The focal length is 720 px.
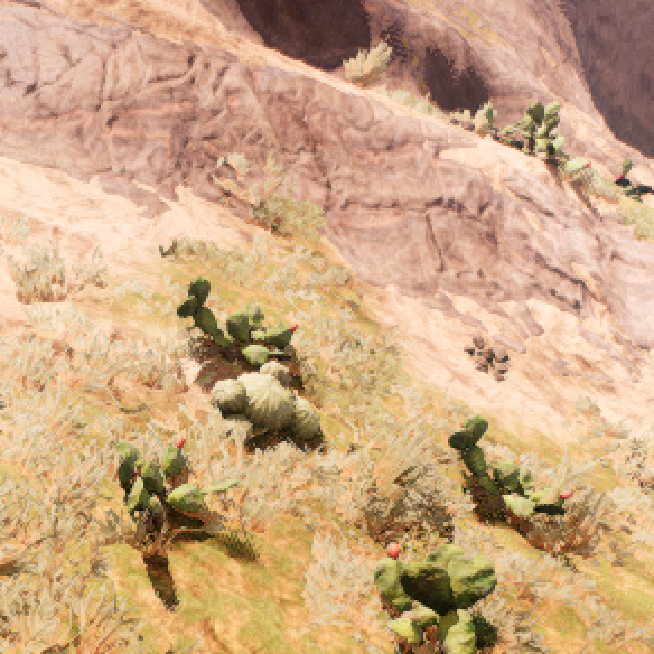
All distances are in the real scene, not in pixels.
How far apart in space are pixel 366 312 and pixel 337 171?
1.72 meters

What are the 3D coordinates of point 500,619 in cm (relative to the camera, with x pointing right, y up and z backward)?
(69, -118, -290)

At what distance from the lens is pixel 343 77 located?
9367 mm

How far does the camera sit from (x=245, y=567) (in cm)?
258

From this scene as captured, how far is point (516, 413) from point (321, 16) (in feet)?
19.3

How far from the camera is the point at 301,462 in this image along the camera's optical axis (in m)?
3.60

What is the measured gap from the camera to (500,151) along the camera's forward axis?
8333mm

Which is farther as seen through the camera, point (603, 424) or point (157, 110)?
point (157, 110)

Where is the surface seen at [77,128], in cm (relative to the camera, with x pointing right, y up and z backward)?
(-209, 161, -611)

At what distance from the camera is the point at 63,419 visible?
112 inches

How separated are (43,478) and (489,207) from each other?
5938 mm

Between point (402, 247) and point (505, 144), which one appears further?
point (505, 144)

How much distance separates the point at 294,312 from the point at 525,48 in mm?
8826

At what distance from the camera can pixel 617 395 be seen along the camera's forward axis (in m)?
6.86

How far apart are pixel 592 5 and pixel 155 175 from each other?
11701mm

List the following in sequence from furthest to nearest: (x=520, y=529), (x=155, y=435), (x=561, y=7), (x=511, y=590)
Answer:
(x=561, y=7), (x=520, y=529), (x=511, y=590), (x=155, y=435)

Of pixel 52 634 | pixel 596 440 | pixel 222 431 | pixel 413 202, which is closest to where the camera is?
pixel 52 634

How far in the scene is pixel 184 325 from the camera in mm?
4493

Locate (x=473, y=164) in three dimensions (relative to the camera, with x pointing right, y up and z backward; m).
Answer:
(1.30, 1.45, -7.84)

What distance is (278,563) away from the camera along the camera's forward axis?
271 cm

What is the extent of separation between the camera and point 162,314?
450 cm

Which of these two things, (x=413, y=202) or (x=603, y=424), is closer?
(x=603, y=424)

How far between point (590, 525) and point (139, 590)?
2854 mm
